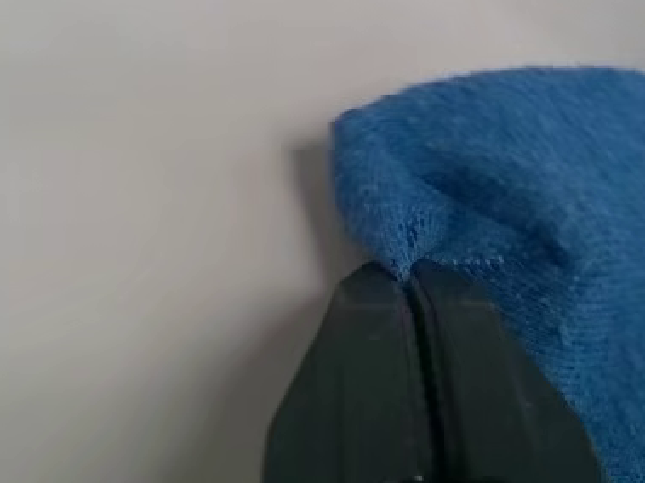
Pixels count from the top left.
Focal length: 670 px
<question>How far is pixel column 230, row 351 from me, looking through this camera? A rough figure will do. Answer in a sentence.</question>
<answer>The distance between the lens and pixel column 230, row 351 is 0.09 metres.</answer>
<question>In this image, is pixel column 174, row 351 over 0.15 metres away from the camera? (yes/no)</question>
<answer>no</answer>
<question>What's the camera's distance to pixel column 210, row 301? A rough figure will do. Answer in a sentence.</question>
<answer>The distance between the lens and pixel column 210, row 301 is 0.10 metres.</answer>
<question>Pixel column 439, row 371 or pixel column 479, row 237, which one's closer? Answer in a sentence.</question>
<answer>When pixel column 479, row 237 and pixel column 439, row 371 are compared by distance to the camera, the closer is pixel column 439, row 371.</answer>
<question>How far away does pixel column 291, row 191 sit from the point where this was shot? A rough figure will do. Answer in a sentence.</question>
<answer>Judging by eye, pixel column 291, row 191 is 0.11 metres from the camera.</answer>
